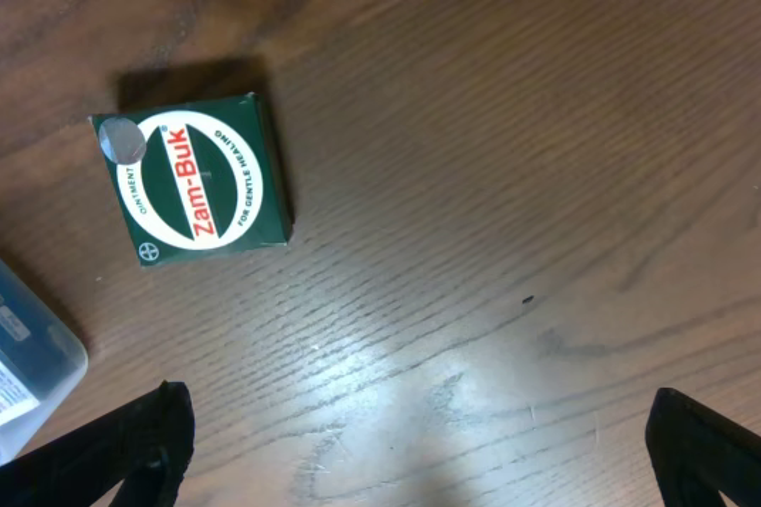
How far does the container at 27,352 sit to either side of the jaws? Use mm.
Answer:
left: 173 millimeters
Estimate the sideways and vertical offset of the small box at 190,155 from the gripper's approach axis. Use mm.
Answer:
left: 88 millimeters, up: 32 millimeters
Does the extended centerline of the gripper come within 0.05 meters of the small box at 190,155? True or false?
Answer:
false
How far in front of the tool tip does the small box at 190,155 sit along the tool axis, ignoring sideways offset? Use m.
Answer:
about 0.104 meters
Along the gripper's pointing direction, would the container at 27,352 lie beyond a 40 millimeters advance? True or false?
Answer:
true
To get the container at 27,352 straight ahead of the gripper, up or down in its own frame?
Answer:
down
